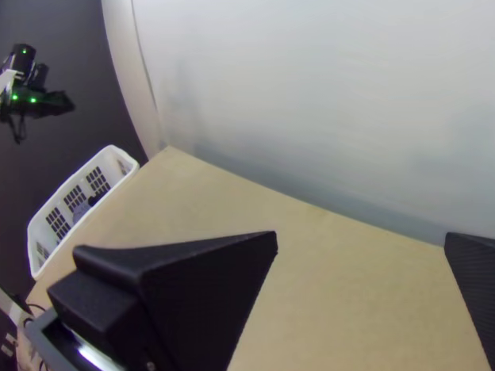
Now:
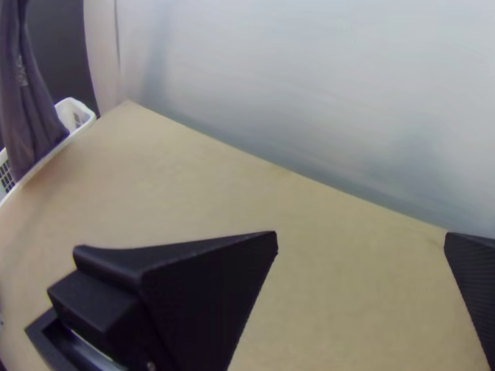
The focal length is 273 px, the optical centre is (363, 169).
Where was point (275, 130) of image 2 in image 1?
[310, 165]
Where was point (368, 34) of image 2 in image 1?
[383, 69]
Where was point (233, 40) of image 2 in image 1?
[256, 83]
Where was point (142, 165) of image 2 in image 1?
[186, 212]
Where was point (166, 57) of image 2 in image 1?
[197, 101]
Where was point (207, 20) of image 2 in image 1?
[228, 65]
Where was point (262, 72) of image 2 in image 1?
[289, 113]
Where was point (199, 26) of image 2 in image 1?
[222, 72]
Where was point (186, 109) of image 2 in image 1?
[224, 147]
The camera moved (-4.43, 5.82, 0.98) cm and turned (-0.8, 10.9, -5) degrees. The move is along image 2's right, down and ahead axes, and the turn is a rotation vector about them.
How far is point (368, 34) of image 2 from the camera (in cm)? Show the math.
In image 1: (383, 69)
Lens distortion: too large to triangulate
Depth ≈ 43.8 cm
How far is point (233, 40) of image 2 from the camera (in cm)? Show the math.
In image 1: (256, 83)
Lens distortion: too large to triangulate
Depth ≈ 51.6 cm
